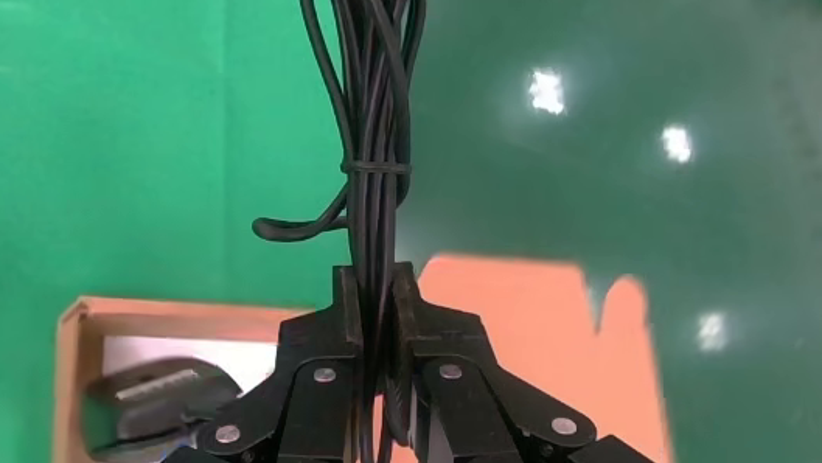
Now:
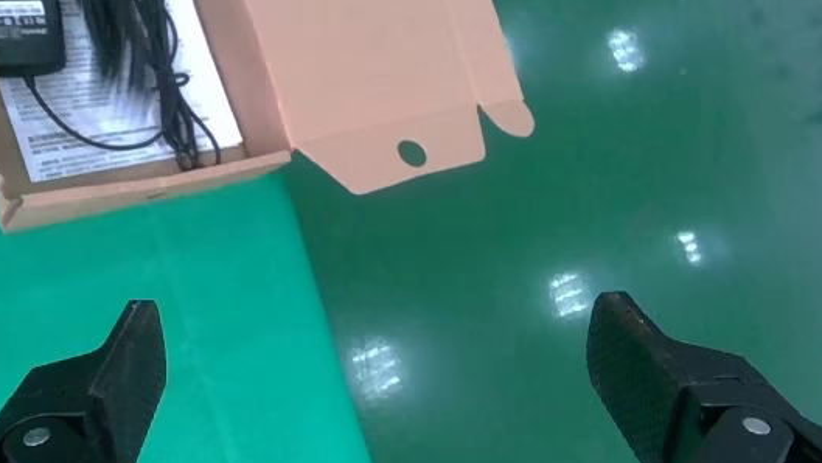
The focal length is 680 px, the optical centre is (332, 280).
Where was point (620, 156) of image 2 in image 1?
out of view
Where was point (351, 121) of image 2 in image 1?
out of view
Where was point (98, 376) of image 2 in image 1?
on the gripper
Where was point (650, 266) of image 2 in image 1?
out of view
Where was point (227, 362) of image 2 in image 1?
out of view
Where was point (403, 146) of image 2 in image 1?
out of view
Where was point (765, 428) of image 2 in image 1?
on the gripper
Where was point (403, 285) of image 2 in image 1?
out of view
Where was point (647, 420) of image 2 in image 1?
on the gripper
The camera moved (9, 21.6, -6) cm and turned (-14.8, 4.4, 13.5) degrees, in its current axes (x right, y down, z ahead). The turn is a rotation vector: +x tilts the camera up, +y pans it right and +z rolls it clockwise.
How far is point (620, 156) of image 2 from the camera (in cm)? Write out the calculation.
Same point in image 1: out of view, so can't triangulate
Estimated depth ≈ 71.7 cm
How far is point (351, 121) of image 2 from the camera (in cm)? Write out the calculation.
Same point in image 1: out of view, so can't triangulate
Estimated depth ≈ 47.9 cm
